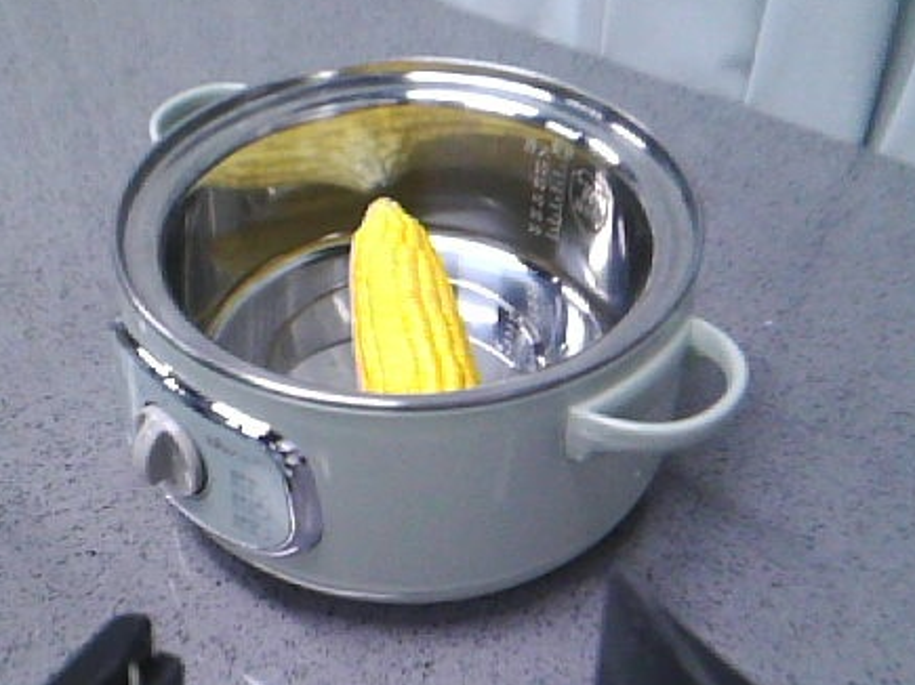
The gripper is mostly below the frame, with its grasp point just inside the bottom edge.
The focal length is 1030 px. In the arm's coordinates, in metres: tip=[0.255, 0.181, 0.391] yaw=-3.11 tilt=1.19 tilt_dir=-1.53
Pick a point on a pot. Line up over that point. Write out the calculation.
Pot: pixel (432, 486)
Spot straight below the gripper: below the picture
Gap right in the picture: about 0.015 m
Gap up in the picture: about 0.184 m
Picture right, in the arm's axes = (cos(yaw), sin(yaw)) = (cos(-3.11), sin(-3.11)) = (-1.000, -0.032)
Picture up, in the arm's axes = (-sin(yaw), cos(yaw)) = (0.032, -1.000)
Move = gap right * picture right + gap up * picture up = 0.015 * (-1.000, -0.032) + 0.184 * (0.032, -1.000) = (-0.009, -0.184) m
Goal = tip + move = (0.255, 0.181) + (-0.009, -0.184) = (0.246, -0.003) m
Length of the move = sqrt((-0.009)^2 + (-0.184)^2) = 0.184 m
Lined up to begin with (within 0.02 m)? 0.184 >= 0.02, so no
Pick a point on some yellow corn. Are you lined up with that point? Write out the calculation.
Yellow corn: pixel (404, 309)
Spot straight below the gripper: below the picture
Gap right in the picture: about 0.009 m
Gap up in the picture: about 0.286 m
Picture right, in the arm's axes = (cos(yaw), sin(yaw)) = (cos(-3.11), sin(-3.11)) = (-1.000, -0.032)
Picture up, in the arm's axes = (-sin(yaw), cos(yaw)) = (0.032, -1.000)
Move = gap right * picture right + gap up * picture up = 0.009 * (-1.000, -0.032) + 0.286 * (0.032, -1.000) = (0.000, -0.286) m
Goal = tip + move = (0.255, 0.181) + (0.000, -0.286) = (0.255, -0.105) m
Length of the move = sqrt(0.000^2 + (-0.286)^2) = 0.286 m
Lined up (within 0.02 m)? 0.286 >= 0.02, so no
